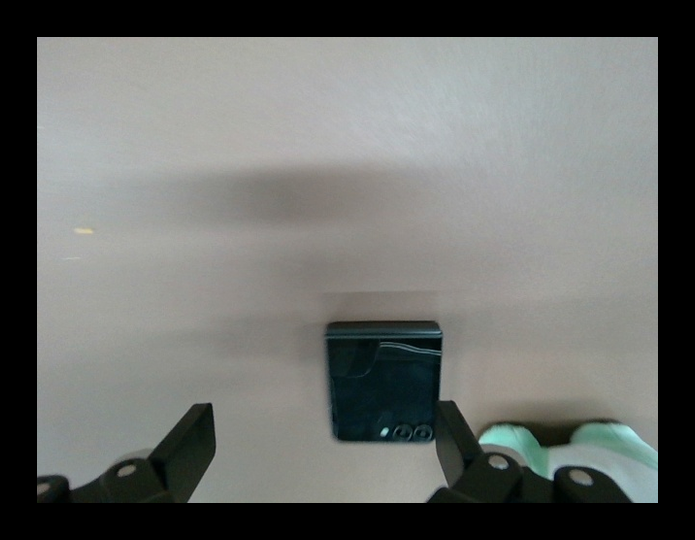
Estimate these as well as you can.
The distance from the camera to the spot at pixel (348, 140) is 20.7 cm.
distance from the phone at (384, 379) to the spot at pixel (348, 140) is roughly 14.3 cm
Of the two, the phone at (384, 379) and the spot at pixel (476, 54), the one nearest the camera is the spot at pixel (476, 54).
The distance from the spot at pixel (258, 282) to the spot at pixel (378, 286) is 7.4 cm.
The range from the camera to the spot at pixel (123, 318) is 24.8 cm.
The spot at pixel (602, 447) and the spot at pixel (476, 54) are 23.5 cm apart.
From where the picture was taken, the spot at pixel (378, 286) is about 23.1 cm away.
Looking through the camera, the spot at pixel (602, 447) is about 22.3 cm away.
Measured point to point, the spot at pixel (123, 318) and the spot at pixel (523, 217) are 25.9 cm apart.
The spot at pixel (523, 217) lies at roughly 21.3 cm from the camera.
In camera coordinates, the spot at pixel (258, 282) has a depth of 23.5 cm.
